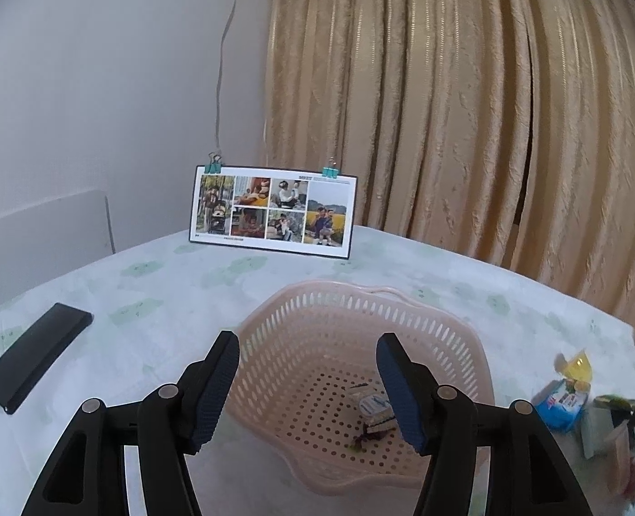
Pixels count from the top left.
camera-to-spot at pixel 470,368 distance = 0.169 meters
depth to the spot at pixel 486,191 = 0.722 meters
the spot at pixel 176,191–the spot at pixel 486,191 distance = 1.033 meters
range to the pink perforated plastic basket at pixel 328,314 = 0.240 meters
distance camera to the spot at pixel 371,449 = 0.160 meters
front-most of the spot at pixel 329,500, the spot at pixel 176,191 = the spot at pixel 329,500
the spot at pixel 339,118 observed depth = 0.909 meters
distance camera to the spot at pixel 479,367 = 0.158 meters
